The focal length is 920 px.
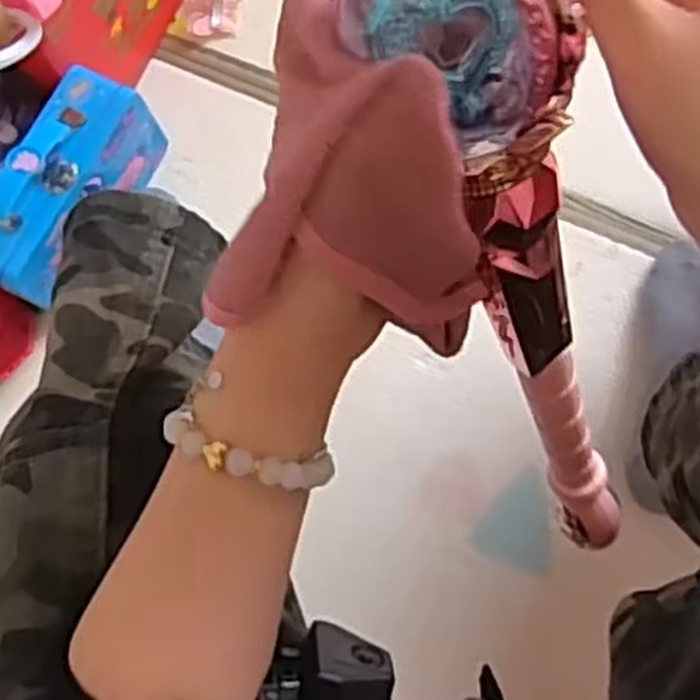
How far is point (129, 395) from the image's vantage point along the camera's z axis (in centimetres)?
36.3

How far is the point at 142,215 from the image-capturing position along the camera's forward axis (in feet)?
1.427

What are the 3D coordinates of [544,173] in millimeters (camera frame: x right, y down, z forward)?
(67, -61, 311)

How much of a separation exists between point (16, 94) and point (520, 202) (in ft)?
1.870

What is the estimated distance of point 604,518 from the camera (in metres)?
0.470

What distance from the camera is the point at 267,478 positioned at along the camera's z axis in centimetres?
30.5

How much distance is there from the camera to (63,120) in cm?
69.6

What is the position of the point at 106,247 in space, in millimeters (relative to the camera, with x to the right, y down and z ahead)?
(-111, -48, 418)

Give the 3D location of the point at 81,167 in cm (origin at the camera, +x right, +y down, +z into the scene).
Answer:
(-21.1, -14.4, 70.6)

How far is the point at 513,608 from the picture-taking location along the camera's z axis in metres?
0.778

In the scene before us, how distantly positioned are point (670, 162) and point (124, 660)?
0.738 ft

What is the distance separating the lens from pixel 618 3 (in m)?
0.252

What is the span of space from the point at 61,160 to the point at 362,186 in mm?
513

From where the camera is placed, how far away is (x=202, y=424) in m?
0.305

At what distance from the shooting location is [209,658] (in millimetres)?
312
